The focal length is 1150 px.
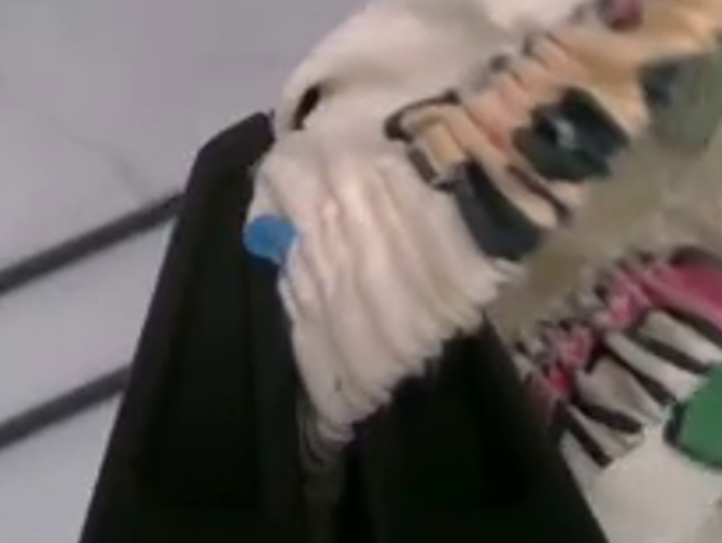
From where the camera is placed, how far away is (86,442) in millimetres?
911

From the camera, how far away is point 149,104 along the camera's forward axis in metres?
1.112

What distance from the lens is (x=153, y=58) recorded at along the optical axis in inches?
45.08

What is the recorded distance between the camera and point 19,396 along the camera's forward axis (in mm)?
938

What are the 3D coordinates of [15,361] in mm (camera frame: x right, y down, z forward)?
(-296, 78, 957)

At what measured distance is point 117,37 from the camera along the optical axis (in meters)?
1.162

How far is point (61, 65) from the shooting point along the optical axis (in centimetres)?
114.4

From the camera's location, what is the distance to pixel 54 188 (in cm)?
105.9

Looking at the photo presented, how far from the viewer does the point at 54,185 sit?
3.483 ft

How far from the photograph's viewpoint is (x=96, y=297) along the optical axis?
987 millimetres
